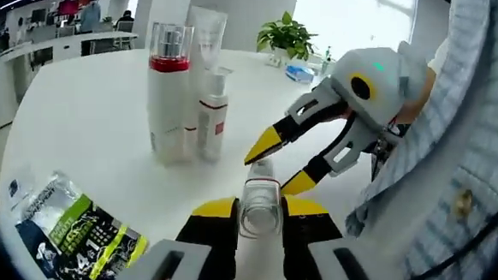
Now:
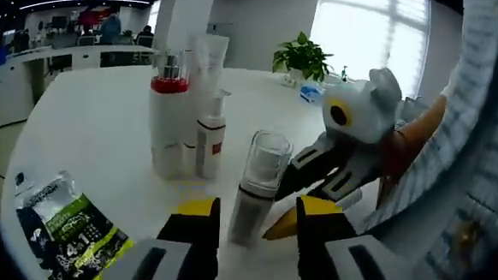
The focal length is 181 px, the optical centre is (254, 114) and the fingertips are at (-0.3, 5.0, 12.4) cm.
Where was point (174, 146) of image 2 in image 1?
[175, 130]
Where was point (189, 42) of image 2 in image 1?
[190, 17]
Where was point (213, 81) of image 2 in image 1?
[213, 59]
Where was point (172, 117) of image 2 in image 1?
[172, 98]
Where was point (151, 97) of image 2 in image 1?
[149, 77]
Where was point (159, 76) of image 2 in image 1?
[158, 54]
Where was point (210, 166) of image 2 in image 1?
[214, 147]
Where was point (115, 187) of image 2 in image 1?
[115, 180]
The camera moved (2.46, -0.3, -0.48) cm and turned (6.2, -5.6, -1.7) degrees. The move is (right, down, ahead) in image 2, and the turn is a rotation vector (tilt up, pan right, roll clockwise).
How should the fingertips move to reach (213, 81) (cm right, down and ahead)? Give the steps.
Same point in image 1: (213, 59)
Lens distortion: small
Corrected for the turn = (213, 59) rotated by (-6.2, 5.6, 1.7) degrees = (233, 80)
Parallax in x = 233 - 213 = 20 px
Pixels from centre = 233 - 254 = -21 px
Depth = (focal length * move right - pixels from centre * move ahead) / parallax = (181 * 2.46 - (-21) * (-0.48)) / 20 = (445.26 - 10.08) / 20 = 435.18 / 20 = 21.8 cm
Right of the camera ≈ -5.1 cm
Down from the camera ≈ -4.1 cm
From the fingertips = (right, down, depth) - fingertips = (-5.1, -4.1, 21.8) - (-0.3, 5.0, 12.4) = (-4.8, -9.1, 9.4) cm
If I closed now, would that point be between the fingertips? no
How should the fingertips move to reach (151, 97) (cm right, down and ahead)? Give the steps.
Same point in image 1: (149, 77)
Lens distortion: noticeable, but triangulation still works here
Corrected for the turn = (149, 77) rotated by (-6.2, 5.6, 1.7) degrees = (174, 96)
Parallax in x = 174 - 151 = 23 px
Pixels from centre = 174 - 254 = -80 px
Depth = (focal length * move right - pixels from centre * move ahead) / parallax = (181 * 2.46 - (-80) * (-0.48)) / 23 = (445.26 - 38.4) / 23 = 406.86 / 23 = 17.7 cm
Right of the camera ≈ -11.5 cm
Down from the camera ≈ -1.9 cm
From the fingertips = (right, down, depth) - fingertips = (-11.5, -1.9, 17.7) - (-0.3, 5.0, 12.4) = (-11.2, -6.9, 5.3) cm
If I closed now, would that point be between the fingertips? no
